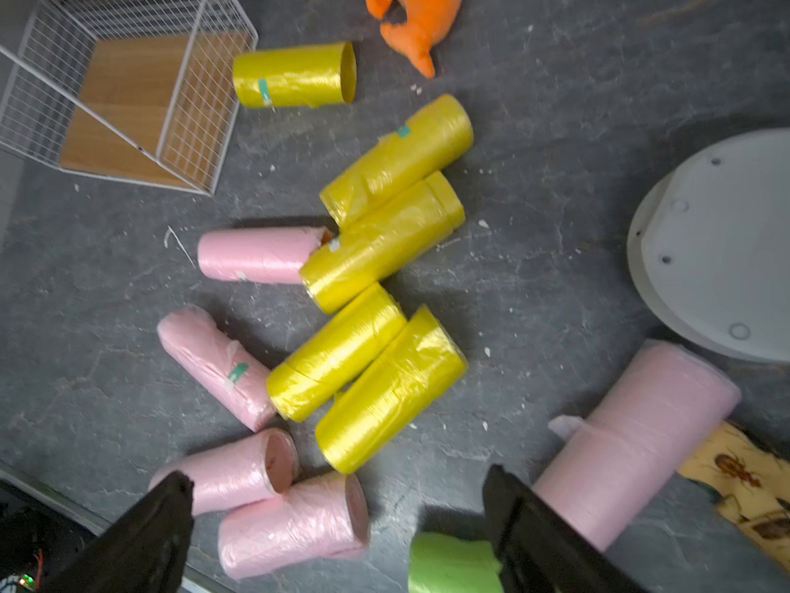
A vertical partition drawn in the image halfway between the yellow roll at (420, 363) and the pink roll at (674, 396) splits the picture in two. Which part holds the yellow roll at (420, 363): right or left?
Left.

Seen from the camera, is the motion right or left when the hand shifts sideways from where the yellow roll at (420, 363) is to where the pink roll at (674, 396) is?
Right.

